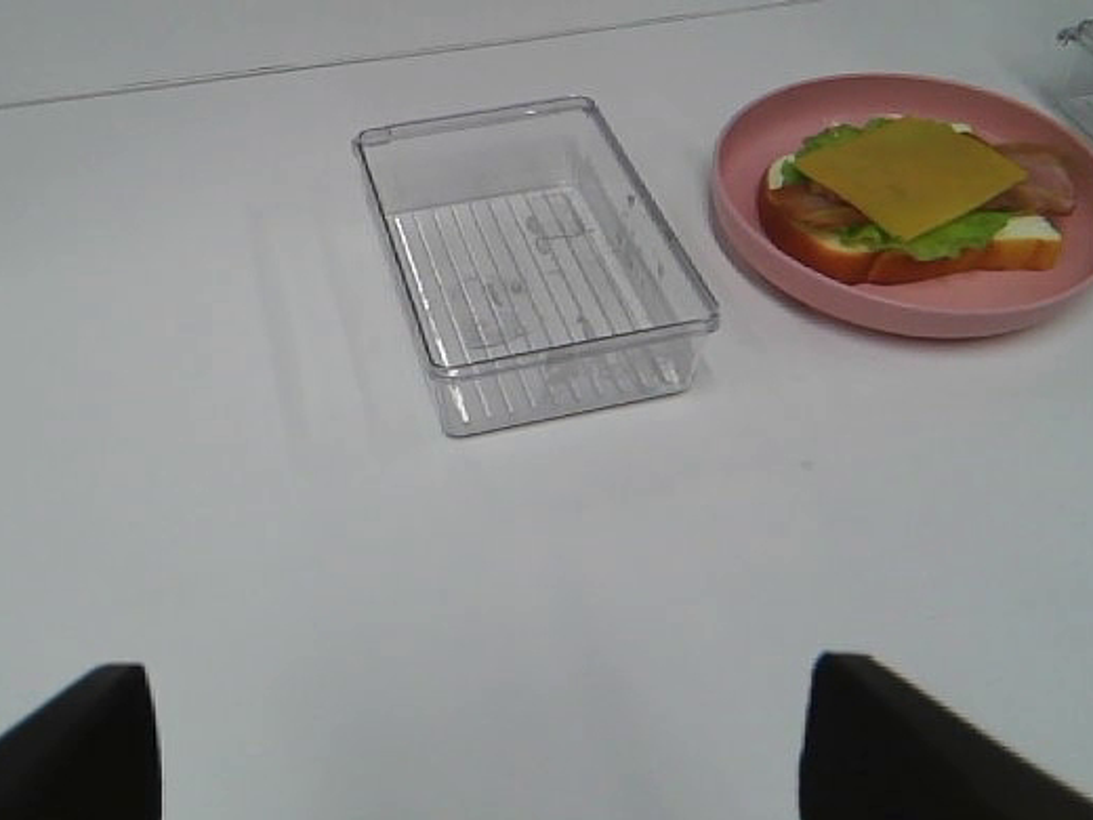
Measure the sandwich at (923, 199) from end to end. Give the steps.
Physical size ≈ 16.1 cm
Edge pixels: (759, 199), (1073, 199)
Size in the image = 1073 − 759 = 314 px
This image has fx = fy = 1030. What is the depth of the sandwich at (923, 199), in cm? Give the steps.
Distance = focal length × physical size / size in the image = 1030 × 16.1 / 314 = 52.8 cm
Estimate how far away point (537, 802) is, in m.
0.364
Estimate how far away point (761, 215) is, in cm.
56.3
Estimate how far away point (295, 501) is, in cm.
45.1
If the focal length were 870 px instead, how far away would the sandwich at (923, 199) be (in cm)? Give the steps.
Distance = focal length × physical size / size in the image = 870 × 16.1 / 314 = 44.6 cm
